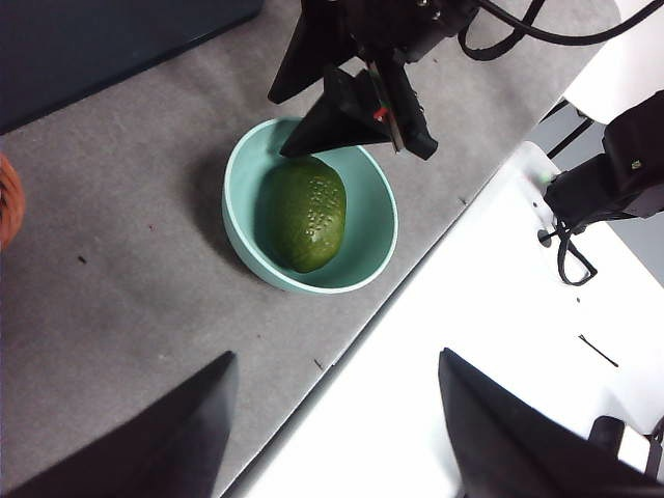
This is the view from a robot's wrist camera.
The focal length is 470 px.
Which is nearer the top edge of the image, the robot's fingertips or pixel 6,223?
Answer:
Pixel 6,223.
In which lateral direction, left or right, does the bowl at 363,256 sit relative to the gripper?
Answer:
Right.
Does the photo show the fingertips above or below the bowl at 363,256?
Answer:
Below.
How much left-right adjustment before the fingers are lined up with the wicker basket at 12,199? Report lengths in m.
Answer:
0.145 m to the left.
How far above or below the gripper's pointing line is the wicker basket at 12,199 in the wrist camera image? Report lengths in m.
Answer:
0.019 m up.
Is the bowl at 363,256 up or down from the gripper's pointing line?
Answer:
Down.
